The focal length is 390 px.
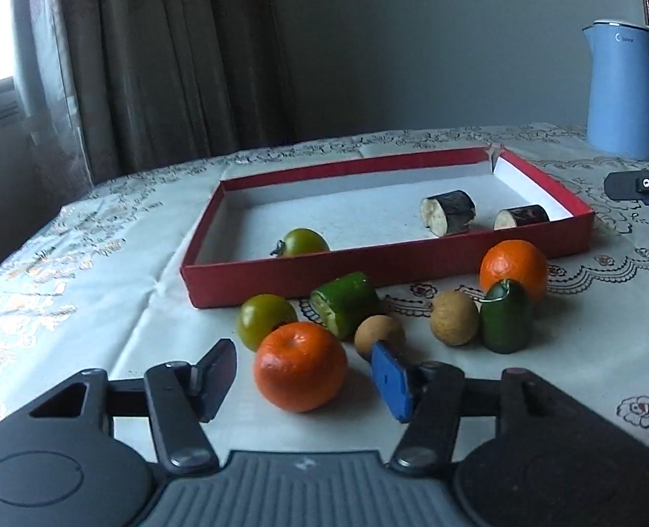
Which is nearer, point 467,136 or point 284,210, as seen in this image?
point 284,210

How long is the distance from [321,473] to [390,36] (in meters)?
1.304

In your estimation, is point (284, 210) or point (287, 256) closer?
point (287, 256)

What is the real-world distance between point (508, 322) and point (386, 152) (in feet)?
1.349

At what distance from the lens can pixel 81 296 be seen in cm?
28.8

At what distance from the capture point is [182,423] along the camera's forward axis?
0.235 ft

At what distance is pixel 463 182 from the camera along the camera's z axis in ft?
1.313

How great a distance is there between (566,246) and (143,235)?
15.95 inches

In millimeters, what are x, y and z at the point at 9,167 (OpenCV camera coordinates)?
(-683, -206, 611)

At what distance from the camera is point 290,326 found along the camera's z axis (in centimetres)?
18.5

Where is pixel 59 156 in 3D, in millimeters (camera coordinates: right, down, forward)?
(-538, -217, 628)

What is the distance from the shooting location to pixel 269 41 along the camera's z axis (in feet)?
3.850

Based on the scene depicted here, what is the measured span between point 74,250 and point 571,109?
137.4cm

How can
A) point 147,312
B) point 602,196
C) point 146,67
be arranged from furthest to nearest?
point 146,67 → point 602,196 → point 147,312

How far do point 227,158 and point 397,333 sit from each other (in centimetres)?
53.8

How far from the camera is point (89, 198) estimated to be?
576mm

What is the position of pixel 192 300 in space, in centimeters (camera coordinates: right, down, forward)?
(-9.0, 2.6, 25.2)

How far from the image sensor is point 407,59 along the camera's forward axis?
3.634 ft

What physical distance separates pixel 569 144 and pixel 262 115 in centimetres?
96.4

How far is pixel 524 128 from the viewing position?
0.649 metres

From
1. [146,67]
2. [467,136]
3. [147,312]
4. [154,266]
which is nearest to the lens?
[147,312]

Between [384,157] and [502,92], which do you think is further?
[502,92]

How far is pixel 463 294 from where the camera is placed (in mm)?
199
